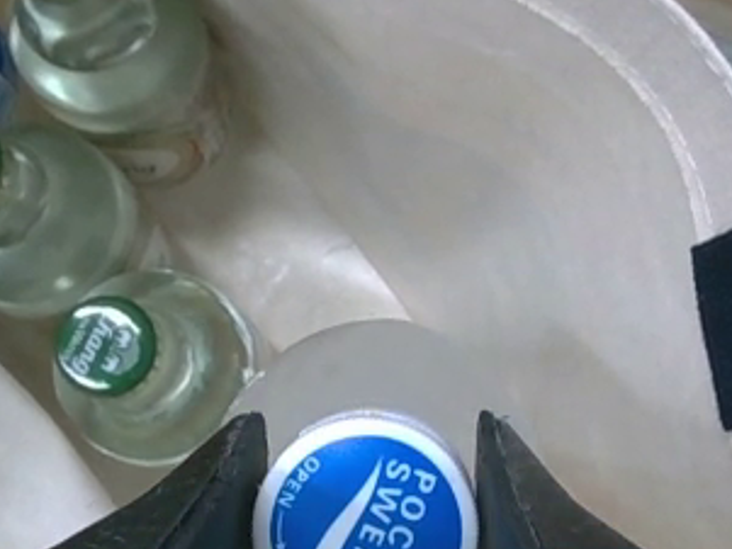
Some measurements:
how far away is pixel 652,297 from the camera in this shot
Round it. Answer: 0.22m
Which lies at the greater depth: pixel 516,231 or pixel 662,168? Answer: Pixel 516,231
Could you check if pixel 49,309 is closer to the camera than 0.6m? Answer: Yes
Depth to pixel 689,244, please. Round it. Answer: 0.20m
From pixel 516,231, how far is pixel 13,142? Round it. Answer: 0.15m
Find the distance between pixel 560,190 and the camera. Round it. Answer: 0.25m
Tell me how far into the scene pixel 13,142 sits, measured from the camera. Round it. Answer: 0.29m
